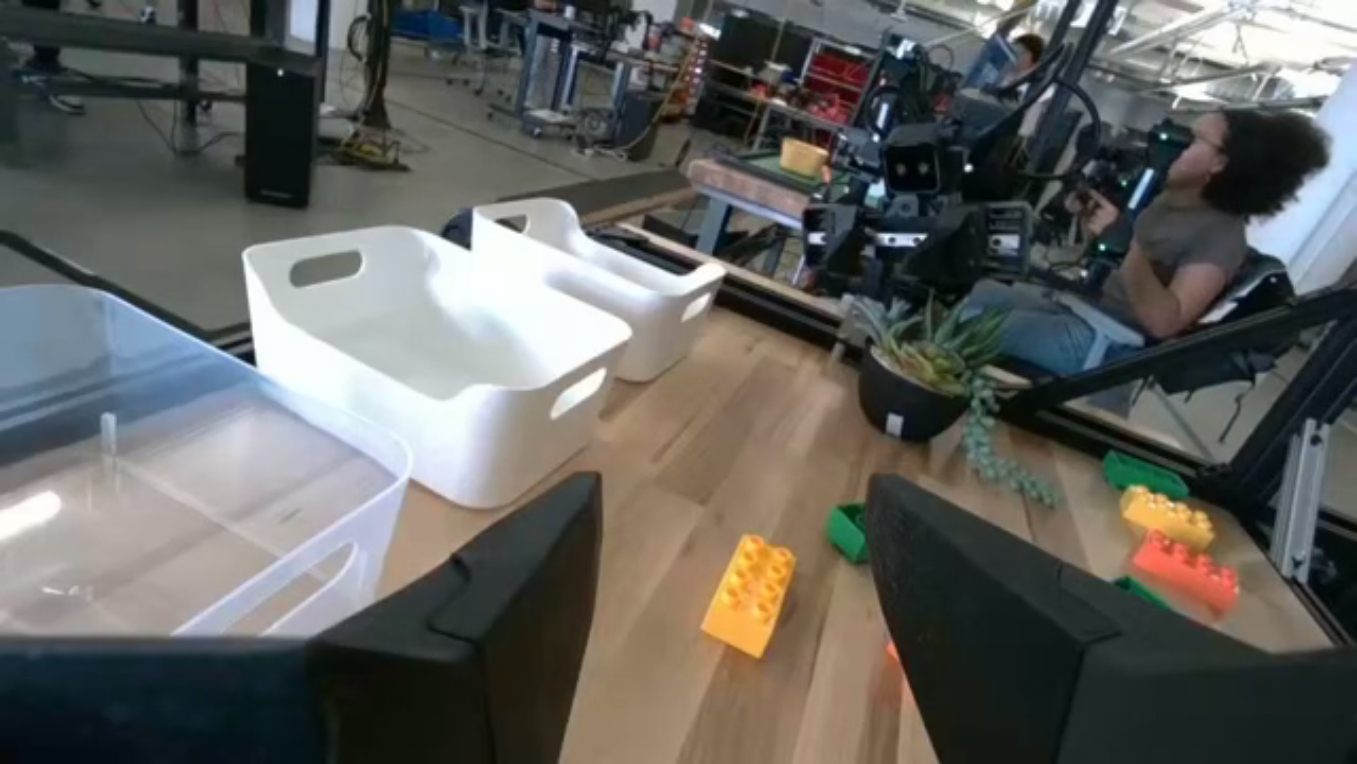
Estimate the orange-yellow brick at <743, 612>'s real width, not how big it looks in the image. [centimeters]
3.2 centimeters
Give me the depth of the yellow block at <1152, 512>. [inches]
22.7 inches
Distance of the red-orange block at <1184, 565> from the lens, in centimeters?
50.0 centimeters
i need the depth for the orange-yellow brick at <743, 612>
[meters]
0.323 meters
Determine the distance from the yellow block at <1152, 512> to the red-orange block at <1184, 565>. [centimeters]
8.5 centimeters
